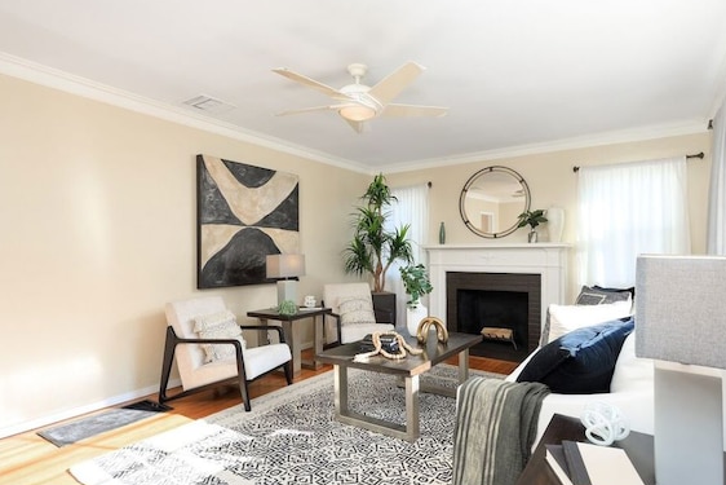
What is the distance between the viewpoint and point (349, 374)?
4199mm

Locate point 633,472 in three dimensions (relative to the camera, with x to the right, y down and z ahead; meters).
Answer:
(0.67, 0.57, 1.02)

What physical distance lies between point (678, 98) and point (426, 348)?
121 inches

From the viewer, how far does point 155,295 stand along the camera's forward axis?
3893mm

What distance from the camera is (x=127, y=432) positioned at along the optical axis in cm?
300

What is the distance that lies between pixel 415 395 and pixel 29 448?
2498 millimetres

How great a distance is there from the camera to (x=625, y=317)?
284 centimetres

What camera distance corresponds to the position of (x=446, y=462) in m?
2.46

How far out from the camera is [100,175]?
138 inches

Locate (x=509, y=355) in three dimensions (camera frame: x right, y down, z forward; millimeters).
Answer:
(1741, 1330, 4936)

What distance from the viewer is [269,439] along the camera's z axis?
2814 mm

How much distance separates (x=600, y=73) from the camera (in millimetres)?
3047

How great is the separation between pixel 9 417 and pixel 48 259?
3.60 ft

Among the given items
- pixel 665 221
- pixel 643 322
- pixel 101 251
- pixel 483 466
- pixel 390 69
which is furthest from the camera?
pixel 665 221

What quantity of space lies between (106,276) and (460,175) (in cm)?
418

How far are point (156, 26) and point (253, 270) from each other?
2.65m

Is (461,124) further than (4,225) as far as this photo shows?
Yes

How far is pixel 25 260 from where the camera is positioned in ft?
10.2

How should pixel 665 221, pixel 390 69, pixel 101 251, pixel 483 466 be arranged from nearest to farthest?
1. pixel 483 466
2. pixel 390 69
3. pixel 101 251
4. pixel 665 221

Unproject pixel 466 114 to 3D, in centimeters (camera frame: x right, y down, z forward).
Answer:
(100, -122, 398)

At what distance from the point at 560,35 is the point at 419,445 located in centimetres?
270

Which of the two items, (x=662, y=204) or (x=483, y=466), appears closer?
(x=483, y=466)

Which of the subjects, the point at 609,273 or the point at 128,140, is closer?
the point at 128,140
